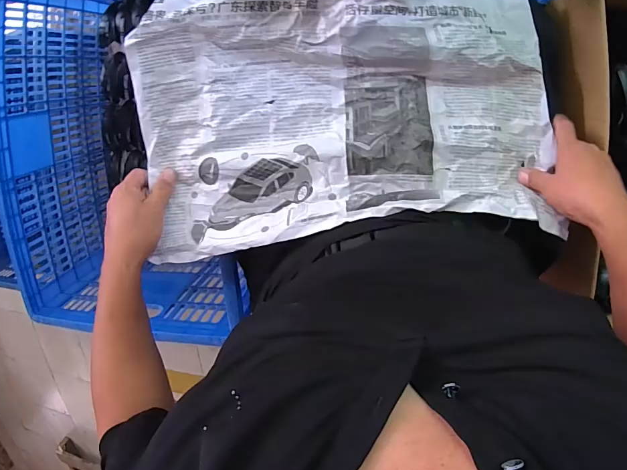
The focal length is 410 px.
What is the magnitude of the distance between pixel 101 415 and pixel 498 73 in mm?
609

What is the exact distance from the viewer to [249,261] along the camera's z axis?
21.99 inches

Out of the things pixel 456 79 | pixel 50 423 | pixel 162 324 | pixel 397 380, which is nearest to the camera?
pixel 397 380

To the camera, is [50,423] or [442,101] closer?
[442,101]

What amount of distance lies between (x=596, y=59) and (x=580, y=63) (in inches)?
1.35

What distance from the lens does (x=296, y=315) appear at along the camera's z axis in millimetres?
287

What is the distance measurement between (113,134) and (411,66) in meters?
0.705

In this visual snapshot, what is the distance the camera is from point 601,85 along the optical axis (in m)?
0.401

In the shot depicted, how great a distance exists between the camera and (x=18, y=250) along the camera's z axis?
0.627 m

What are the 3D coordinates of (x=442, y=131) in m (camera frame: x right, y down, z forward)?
(0.147, -0.120, 0.448)

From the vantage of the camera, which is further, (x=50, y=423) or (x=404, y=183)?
(x=50, y=423)

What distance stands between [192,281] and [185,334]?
181mm

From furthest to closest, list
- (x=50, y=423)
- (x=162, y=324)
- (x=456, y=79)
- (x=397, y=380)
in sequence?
1. (x=50, y=423)
2. (x=162, y=324)
3. (x=456, y=79)
4. (x=397, y=380)

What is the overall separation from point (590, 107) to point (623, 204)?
7.19 inches

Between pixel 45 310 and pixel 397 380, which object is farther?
pixel 45 310

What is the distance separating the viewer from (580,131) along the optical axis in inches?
18.18

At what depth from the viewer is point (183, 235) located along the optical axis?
19.56 inches

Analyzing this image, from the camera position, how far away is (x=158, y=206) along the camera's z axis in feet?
1.589

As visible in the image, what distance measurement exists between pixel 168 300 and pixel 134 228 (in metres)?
0.277

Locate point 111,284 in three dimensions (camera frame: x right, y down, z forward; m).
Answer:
(-0.234, 0.056, 0.433)

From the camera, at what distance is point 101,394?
0.387 meters

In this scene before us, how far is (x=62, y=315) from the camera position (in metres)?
0.662

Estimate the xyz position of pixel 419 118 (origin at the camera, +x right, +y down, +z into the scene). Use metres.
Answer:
(0.120, -0.136, 0.454)
